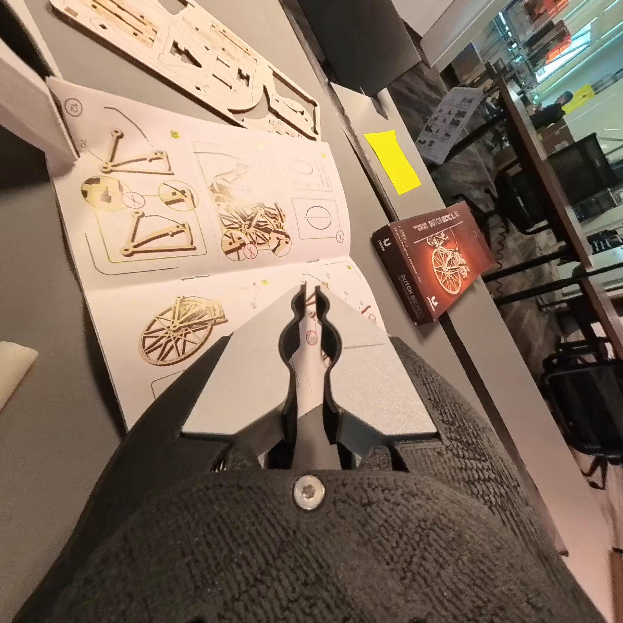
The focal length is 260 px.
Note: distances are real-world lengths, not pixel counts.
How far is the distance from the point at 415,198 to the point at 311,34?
26.2 centimetres

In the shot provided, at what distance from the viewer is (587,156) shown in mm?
2053

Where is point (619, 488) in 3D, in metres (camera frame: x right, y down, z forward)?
(3.642, 2.091, 3.093)

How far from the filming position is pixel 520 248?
3.860 m

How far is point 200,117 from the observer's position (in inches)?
6.39

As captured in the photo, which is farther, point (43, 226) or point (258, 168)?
point (258, 168)

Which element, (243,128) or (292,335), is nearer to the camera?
(292,335)

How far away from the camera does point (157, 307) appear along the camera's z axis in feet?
0.379

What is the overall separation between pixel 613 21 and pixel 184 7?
7101mm

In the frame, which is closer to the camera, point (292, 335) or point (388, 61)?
point (292, 335)

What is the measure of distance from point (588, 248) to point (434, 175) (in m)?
1.386

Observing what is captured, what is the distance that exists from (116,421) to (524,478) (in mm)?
367

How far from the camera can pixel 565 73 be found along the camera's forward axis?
13.960 feet

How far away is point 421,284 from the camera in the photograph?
22.6cm

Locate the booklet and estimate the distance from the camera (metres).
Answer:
(168, 219), 0.127 metres

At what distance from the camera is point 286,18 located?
0.264 meters

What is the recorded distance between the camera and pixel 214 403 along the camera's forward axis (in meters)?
0.072

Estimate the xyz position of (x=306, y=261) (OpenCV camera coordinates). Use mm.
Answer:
(-3, -34, 178)
